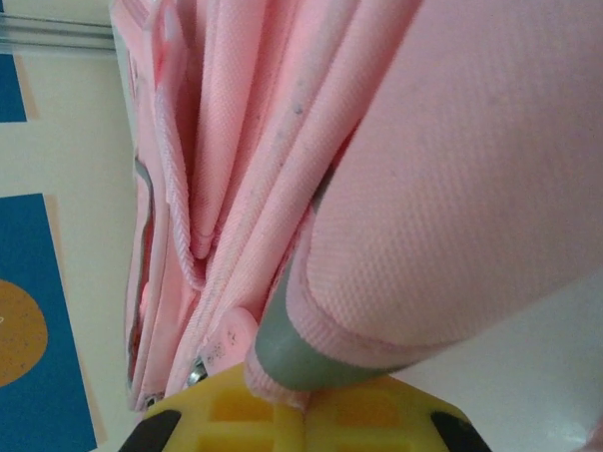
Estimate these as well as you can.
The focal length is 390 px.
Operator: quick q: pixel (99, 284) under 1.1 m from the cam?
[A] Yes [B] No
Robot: A
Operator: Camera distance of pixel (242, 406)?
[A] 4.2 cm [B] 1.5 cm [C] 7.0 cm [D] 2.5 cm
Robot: C
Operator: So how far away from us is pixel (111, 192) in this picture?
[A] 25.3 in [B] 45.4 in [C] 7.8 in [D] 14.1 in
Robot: A
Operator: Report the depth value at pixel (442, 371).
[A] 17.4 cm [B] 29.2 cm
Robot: A
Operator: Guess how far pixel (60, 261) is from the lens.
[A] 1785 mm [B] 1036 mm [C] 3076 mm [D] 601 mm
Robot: D
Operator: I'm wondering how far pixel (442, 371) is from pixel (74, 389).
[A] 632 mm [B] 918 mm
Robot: A
